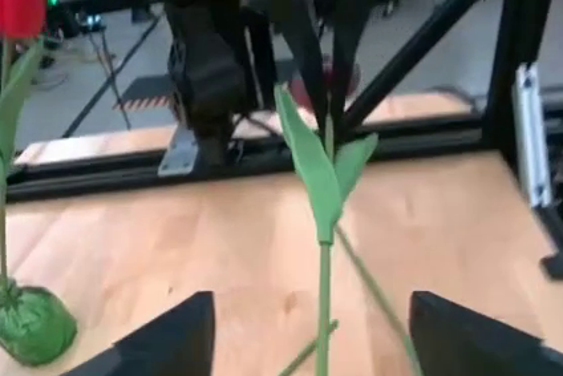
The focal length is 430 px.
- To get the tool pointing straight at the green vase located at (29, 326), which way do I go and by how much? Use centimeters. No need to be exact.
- Left 24 centimeters and down 15 centimeters.
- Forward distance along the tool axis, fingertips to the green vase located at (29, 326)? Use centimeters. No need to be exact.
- 25 centimeters.
